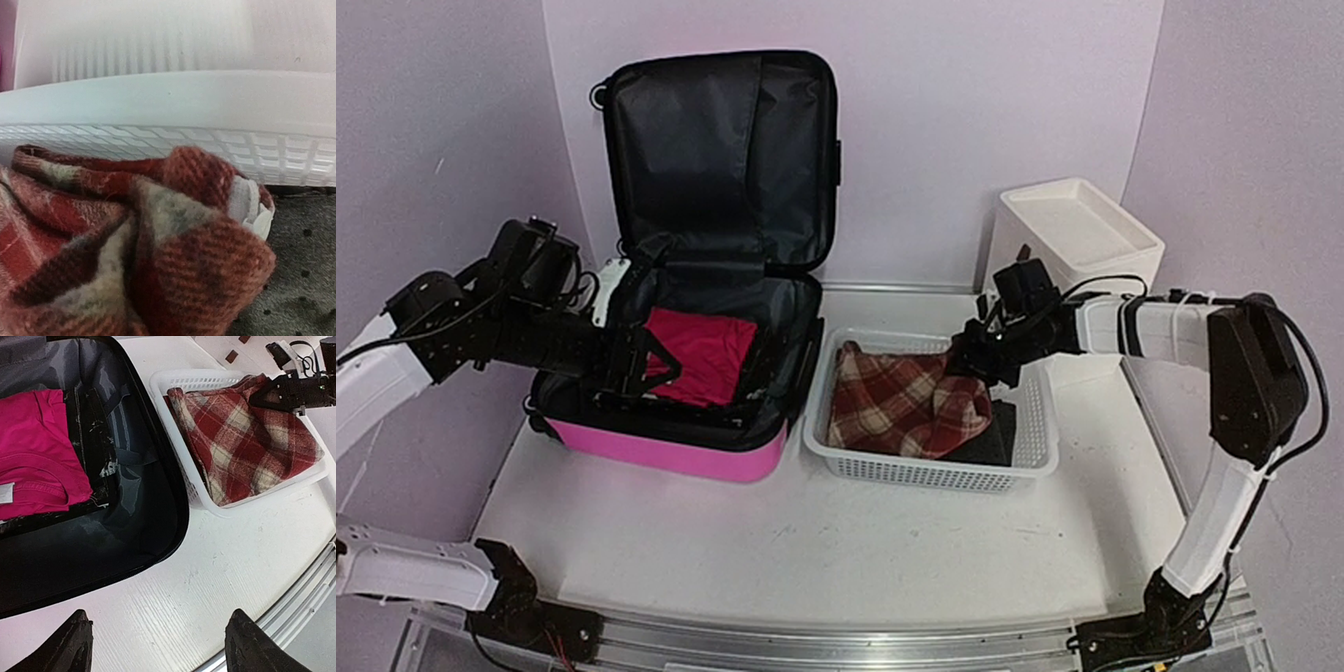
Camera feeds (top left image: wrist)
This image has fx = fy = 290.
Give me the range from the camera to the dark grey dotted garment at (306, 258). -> 117 millimeters
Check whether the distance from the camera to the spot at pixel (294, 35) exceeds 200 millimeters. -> no
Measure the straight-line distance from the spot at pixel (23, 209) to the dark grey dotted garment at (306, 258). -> 134 millimeters
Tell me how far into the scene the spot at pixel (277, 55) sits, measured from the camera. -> 161 millimeters
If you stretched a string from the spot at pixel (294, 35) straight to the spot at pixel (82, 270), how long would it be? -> 173 millimeters
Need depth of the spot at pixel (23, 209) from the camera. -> 122 millimeters
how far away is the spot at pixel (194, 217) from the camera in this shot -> 66 millimeters
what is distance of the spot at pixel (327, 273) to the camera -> 113 millimeters
